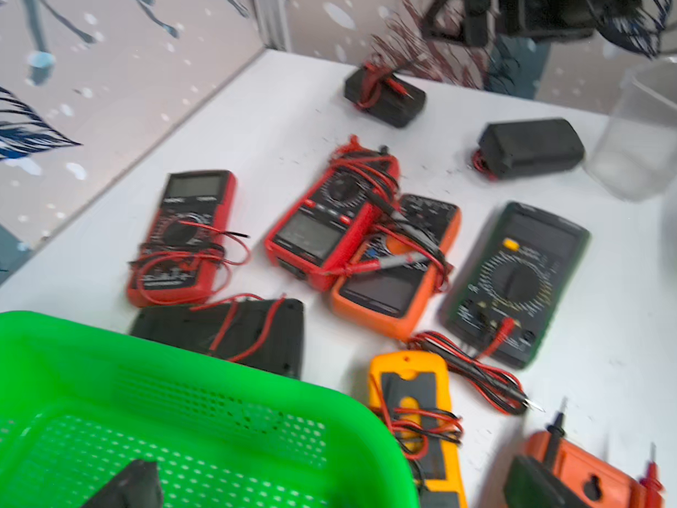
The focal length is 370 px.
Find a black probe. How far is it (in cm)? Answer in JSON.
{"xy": [554, 427], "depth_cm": 26.5}
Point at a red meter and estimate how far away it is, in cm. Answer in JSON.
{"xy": [312, 244], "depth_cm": 37.5}
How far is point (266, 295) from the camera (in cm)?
40.3
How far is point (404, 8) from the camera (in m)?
0.625
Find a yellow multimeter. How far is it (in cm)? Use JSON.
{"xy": [411, 374], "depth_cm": 29.3}
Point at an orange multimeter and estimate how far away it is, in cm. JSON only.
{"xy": [381, 299], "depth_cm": 33.3}
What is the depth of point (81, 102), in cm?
52.0
